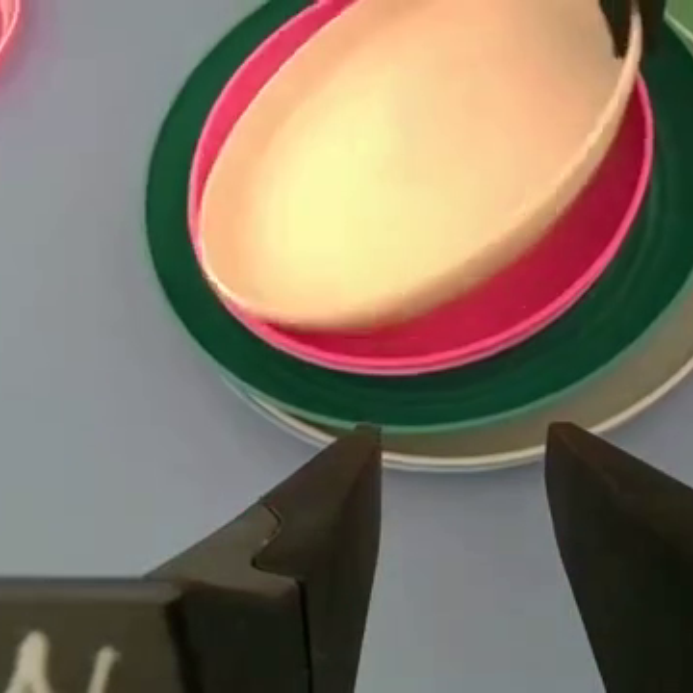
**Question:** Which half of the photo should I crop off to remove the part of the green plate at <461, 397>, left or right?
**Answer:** right

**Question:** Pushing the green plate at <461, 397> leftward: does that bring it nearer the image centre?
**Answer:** yes

